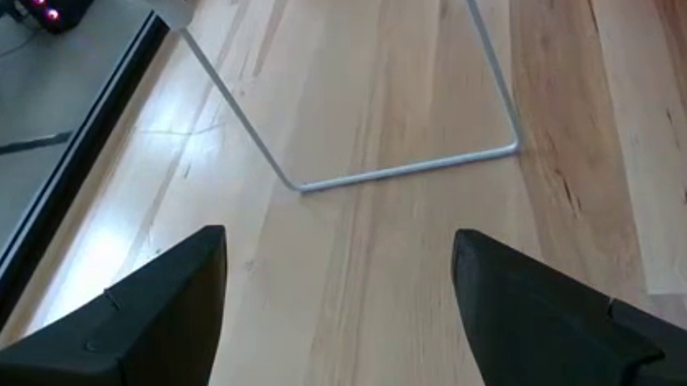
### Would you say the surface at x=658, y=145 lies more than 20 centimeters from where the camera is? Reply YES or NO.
YES

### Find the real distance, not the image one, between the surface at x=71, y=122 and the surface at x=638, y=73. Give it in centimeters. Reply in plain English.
The 3D distance between the surface at x=71, y=122 and the surface at x=638, y=73 comes to 231.0 centimeters.

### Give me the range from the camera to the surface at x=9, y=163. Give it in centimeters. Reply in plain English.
In camera coordinates, the surface at x=9, y=163 has a depth of 213.5 centimeters.

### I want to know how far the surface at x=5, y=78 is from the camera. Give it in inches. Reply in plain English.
The z-distance from the camera to the surface at x=5, y=78 is 109.2 inches.

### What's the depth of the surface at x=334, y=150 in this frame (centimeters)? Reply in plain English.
The surface at x=334, y=150 has a depth from the camera of 31.9 centimeters.

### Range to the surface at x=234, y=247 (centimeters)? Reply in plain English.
From the lens, the surface at x=234, y=247 is about 30.4 centimeters away.

